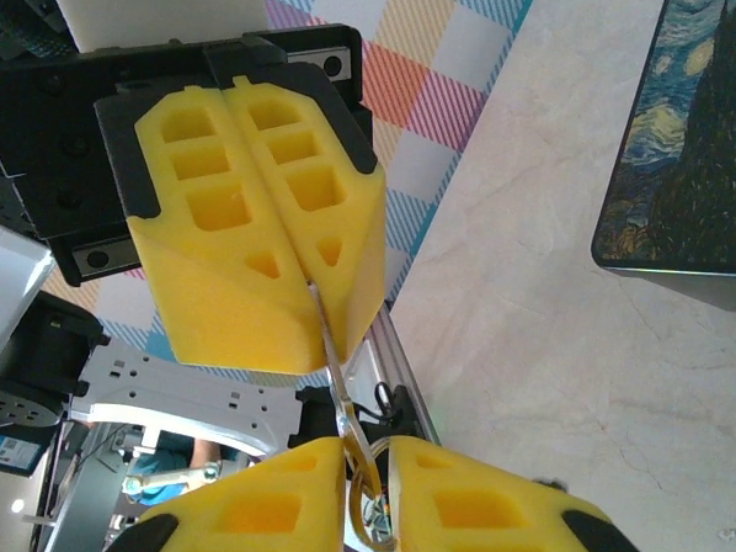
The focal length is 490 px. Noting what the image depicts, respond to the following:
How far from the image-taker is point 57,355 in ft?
1.277

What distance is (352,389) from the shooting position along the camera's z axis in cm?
80.5

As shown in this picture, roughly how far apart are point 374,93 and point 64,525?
35.51 inches

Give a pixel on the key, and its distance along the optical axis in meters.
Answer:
(337,376), 0.086 meters

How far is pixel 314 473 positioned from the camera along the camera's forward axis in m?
0.074

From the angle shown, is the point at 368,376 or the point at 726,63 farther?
the point at 368,376

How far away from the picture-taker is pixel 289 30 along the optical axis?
140mm

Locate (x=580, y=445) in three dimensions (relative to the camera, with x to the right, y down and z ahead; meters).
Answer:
(0.143, 0.114, 0.325)

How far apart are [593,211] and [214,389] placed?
1.197 ft

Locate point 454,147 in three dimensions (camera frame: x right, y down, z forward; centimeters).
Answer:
(12.9, -19.1, 72.1)

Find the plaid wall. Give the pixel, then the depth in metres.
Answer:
[415, 93], 0.681 metres

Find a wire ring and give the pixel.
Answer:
[367,530]

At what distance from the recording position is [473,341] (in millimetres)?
494

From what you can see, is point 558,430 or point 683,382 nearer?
point 683,382

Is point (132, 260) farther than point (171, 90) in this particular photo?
Yes

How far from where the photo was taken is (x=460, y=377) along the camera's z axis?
0.494 meters

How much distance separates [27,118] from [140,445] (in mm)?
1039

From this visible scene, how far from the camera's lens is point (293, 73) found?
113 millimetres

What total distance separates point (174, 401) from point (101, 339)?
8.4cm

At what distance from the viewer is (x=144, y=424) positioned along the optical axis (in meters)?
0.429
